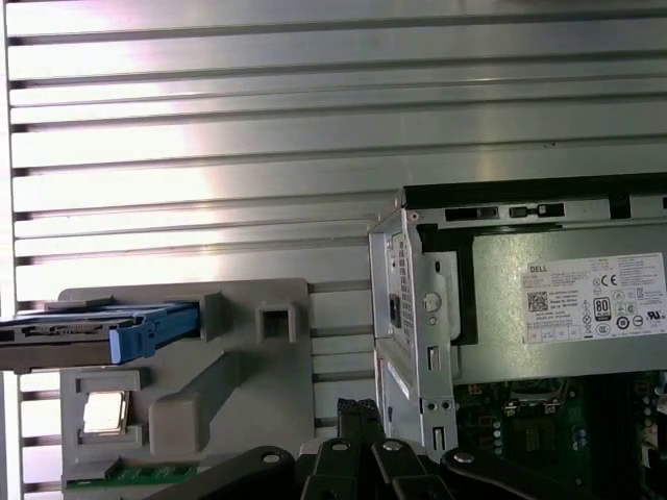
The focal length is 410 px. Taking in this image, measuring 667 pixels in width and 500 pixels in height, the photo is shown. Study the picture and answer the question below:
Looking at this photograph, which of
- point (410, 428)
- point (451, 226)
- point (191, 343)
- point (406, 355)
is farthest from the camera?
point (191, 343)

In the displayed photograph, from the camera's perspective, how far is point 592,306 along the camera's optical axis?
212 mm

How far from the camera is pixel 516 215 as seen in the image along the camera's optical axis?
0.664 ft

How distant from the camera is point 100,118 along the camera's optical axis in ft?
1.203

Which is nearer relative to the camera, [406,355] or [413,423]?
[413,423]

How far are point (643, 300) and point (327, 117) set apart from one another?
10.76 inches

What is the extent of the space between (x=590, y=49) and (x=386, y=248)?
269 millimetres

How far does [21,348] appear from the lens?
208 millimetres

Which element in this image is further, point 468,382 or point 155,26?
point 155,26

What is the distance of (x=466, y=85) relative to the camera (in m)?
0.374

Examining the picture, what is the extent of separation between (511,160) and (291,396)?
0.288 m

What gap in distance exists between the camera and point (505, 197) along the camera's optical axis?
20.2 cm

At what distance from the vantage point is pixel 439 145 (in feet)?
1.221

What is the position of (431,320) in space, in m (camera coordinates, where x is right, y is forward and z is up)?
(0.047, 0.196, -0.031)

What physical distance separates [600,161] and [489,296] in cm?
25.7

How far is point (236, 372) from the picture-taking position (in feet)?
1.135

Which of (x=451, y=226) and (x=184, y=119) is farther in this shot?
(x=184, y=119)

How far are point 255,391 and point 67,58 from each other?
34.2cm

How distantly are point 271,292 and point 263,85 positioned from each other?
18.5 centimetres

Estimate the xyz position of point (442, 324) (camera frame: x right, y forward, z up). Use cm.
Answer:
(5.2, 19.5, -3.3)

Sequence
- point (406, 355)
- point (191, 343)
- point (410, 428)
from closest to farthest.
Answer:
1. point (410, 428)
2. point (406, 355)
3. point (191, 343)

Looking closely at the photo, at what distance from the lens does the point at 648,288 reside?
8.38 inches

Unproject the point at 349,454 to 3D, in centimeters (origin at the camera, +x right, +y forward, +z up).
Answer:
(0.4, 10.4, -5.1)
